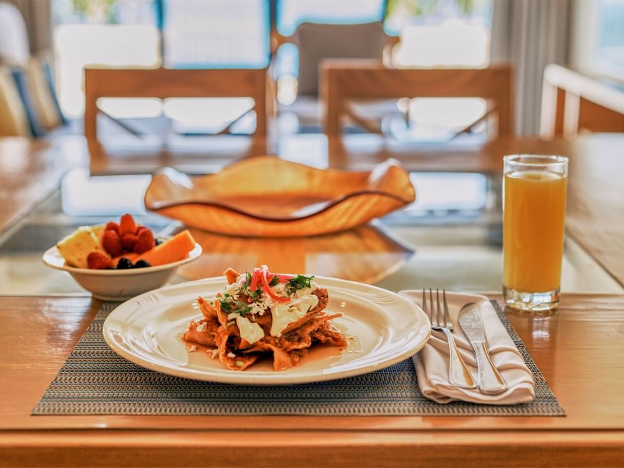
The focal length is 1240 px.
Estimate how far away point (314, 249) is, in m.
1.55
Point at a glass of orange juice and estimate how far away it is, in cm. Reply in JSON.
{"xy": [533, 229], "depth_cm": 130.6}
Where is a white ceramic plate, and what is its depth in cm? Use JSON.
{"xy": [360, 321], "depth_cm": 122.8}
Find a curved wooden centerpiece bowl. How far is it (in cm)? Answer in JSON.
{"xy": [279, 197], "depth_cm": 185.1}
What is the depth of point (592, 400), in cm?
108.9
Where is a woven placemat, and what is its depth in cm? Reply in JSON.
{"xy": [178, 394], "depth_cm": 109.2}
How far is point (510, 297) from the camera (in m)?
1.32
